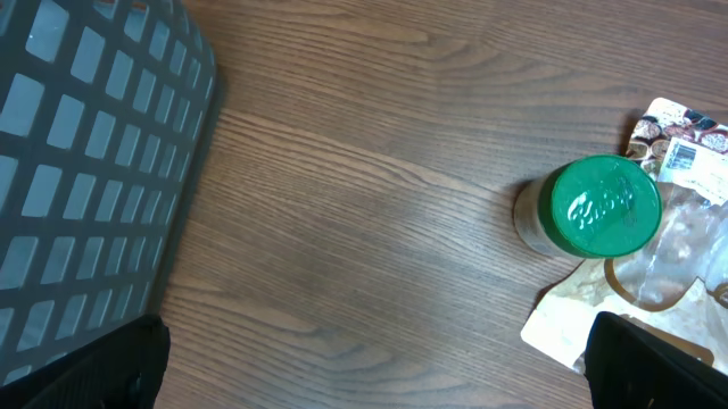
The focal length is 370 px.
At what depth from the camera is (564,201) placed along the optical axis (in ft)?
0.752

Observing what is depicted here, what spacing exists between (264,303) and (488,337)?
0.637 ft

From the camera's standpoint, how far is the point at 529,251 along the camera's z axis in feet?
1.014

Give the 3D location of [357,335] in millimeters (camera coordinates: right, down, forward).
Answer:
(-7, 111, 316)

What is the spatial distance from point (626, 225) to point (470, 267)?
120 millimetres

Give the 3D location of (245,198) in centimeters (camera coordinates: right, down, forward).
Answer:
(-11.1, -0.7, 34.1)

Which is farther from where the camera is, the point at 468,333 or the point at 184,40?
the point at 468,333

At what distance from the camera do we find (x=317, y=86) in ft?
1.137

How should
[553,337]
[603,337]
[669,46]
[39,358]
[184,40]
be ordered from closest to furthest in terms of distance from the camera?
[603,337], [39,358], [184,40], [553,337], [669,46]

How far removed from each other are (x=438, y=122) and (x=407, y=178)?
0.191ft

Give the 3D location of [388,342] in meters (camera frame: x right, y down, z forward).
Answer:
(0.019, 0.116, 0.313)

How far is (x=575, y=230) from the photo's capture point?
22.6cm

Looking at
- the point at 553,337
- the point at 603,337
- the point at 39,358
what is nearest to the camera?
the point at 603,337

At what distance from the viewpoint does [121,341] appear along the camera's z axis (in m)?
0.077

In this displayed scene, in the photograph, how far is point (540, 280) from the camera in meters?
0.305

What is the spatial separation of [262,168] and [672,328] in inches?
13.77

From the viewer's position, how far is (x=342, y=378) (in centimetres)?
31.3

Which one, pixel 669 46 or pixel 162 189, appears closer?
pixel 162 189

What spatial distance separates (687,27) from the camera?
0.317 m

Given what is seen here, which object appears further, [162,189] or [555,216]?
[162,189]

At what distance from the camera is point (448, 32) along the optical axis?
0.340 metres

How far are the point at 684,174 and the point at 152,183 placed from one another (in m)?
0.387

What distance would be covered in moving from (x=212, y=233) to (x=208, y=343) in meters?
0.099
